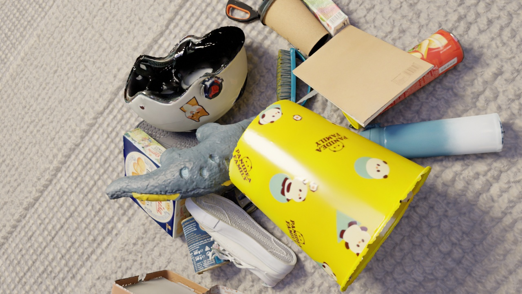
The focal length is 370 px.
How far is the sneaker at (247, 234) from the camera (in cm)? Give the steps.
Edge pixels: (186, 198), (282, 278)
Physical size across the view ≈ 24.4 cm
Size in the image = √((282 − 186)² + (278 − 198)²) = 125 px
Depth = focal length × physical size ÷ size in the image = 370 × 24.4 ÷ 125 = 72.2 cm
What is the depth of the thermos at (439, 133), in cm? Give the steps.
Edge pixels: (360, 134), (500, 119)
Physical size across the view ≈ 24.3 cm
Size in the image = √((500 − 360)² + (134 − 119)²) = 141 px
Depth = focal length × physical size ÷ size in the image = 370 × 24.3 ÷ 141 = 63.8 cm
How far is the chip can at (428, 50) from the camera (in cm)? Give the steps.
Edge pixels: (345, 117), (458, 40)
Physical size across the view ≈ 24.1 cm
Size in the image = √((458 − 345)² + (117 − 40)²) = 137 px
Depth = focal length × physical size ÷ size in the image = 370 × 24.1 ÷ 137 = 65.1 cm
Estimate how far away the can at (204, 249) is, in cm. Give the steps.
Edge pixels: (190, 216), (211, 269)
Physical size across the view ≈ 11.8 cm
Size in the image = √((211 − 190)² + (269 − 216)²) = 57 px
Depth = focal length × physical size ÷ size in the image = 370 × 11.8 ÷ 57 = 76.6 cm
